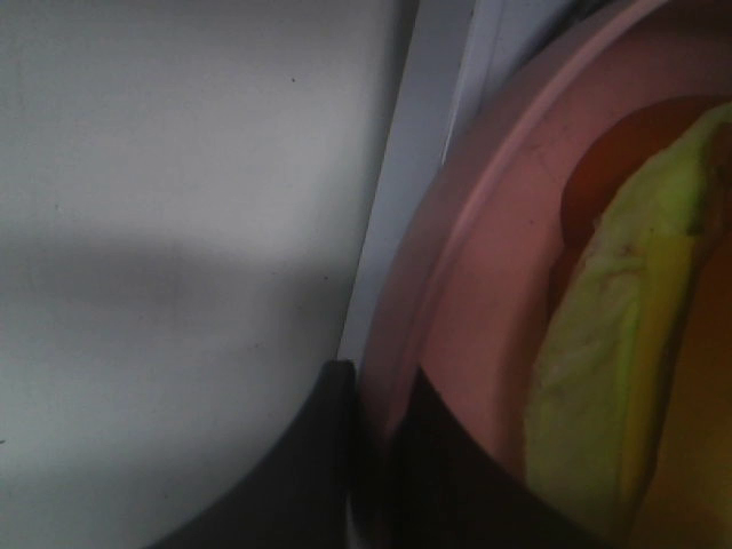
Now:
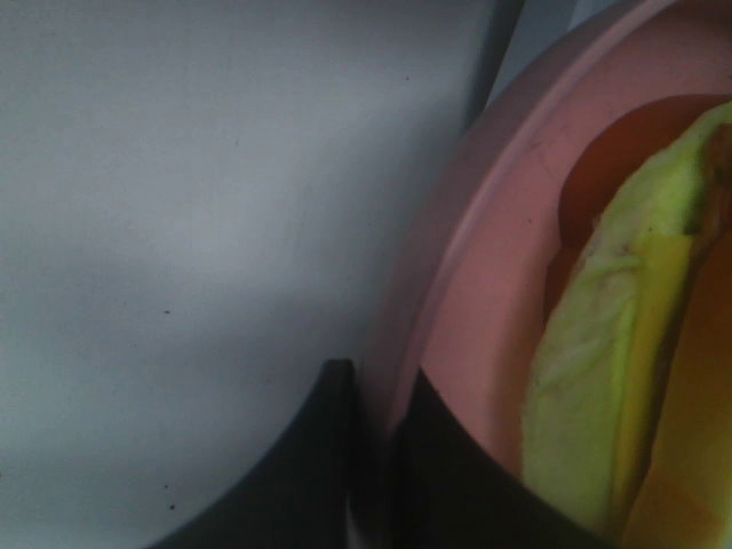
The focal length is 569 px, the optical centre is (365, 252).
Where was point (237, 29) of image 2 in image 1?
[32, 69]
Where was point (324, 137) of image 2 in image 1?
[192, 187]
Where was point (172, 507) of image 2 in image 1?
out of view
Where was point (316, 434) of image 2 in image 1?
on the gripper
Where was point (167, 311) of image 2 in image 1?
[13, 448]
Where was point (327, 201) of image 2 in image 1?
[214, 267]
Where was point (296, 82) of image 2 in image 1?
[136, 124]
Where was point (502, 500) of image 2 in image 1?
on the gripper
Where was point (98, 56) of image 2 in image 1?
out of view
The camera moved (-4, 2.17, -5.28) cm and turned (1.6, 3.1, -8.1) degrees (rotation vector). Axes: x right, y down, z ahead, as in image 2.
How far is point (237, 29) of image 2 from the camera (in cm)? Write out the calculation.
In image 1: (32, 69)
Lens distortion: small
Without the rotation = (32, 69) rotated by (-1.6, -3.1, 8.1) degrees = (22, 33)
Disparity in x = 22 - 237 = -215 px
Pixels from centre = 22 - 365 = -343 px
Depth = (focal length × move right - pixels from centre × move ahead) / disparity = (569 × (-4) - (-343) × (-5.28)) / (-215) = (-2276 - 1811.04) / (-215) = -4087.04 / (-215) = 19.0 cm
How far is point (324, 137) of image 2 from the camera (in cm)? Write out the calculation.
In image 1: (192, 187)
Lens distortion: small
Without the rotation = (192, 187) rotated by (-1.6, -3.1, 8.1) degrees = (169, 176)
Disparity in x = 169 - 324 = -155 px
Pixels from centre = 169 - 365 = -196 px
Depth = (focal length × move right - pixels from centre × move ahead) / disparity = (569 × (-4) - (-196) × (-5.28)) / (-155) = (-2276 - 1034.88) / (-155) = -3310.88 / (-155) = 21.4 cm
